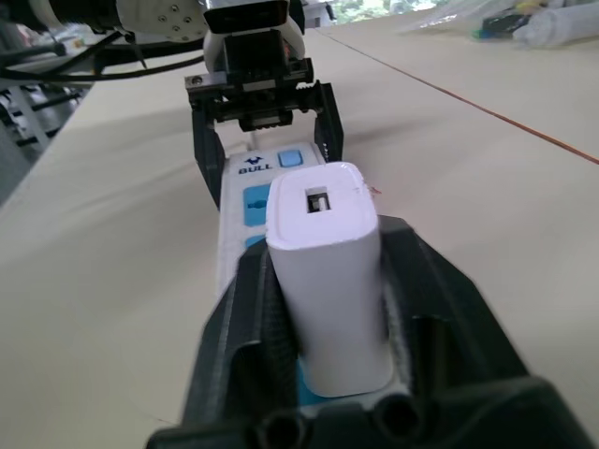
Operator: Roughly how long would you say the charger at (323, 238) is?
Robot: Roughly 5.6 cm.
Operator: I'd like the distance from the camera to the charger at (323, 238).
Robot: The depth is 6.9 cm.
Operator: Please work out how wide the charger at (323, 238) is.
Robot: roughly 2.0 cm
